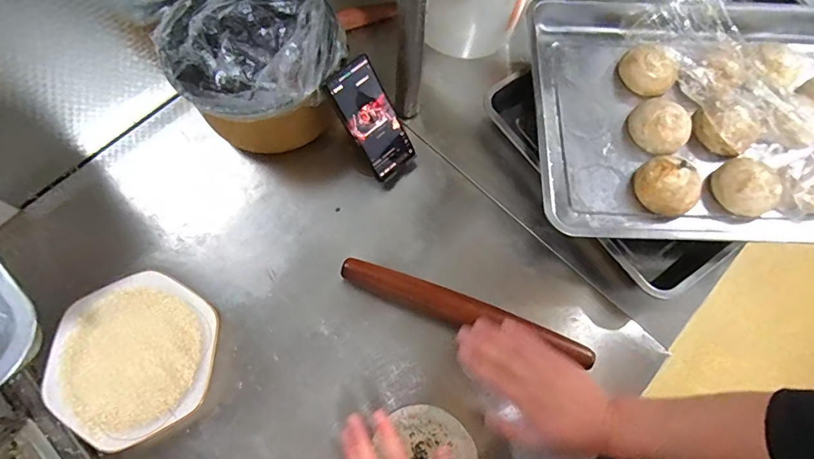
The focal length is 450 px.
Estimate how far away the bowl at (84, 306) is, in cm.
58.5
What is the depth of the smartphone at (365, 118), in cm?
63.5
